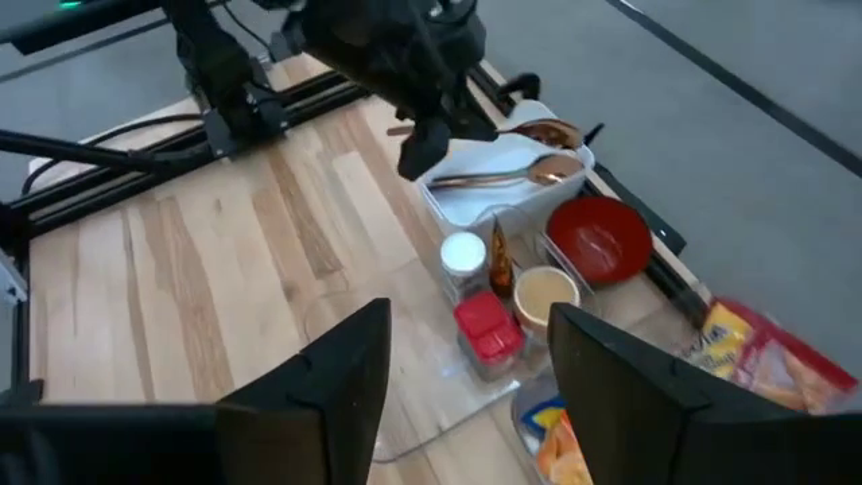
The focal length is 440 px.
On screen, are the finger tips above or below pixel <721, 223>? Below.
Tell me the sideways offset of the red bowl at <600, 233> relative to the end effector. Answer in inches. Right by 7.3 in.
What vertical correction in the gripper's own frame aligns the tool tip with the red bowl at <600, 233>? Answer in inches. Down by 4.4 in.
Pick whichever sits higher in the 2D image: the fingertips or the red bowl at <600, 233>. The red bowl at <600, 233>.
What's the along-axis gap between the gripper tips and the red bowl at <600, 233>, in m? ~0.389 m.
